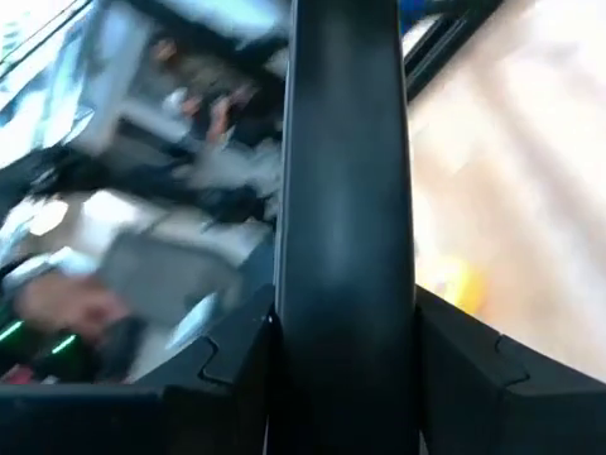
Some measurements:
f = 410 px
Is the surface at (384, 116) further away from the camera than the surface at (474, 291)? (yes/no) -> no
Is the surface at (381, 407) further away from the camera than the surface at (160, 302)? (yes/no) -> no
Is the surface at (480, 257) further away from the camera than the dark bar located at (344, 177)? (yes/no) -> yes
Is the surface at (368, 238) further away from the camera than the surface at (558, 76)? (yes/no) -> no
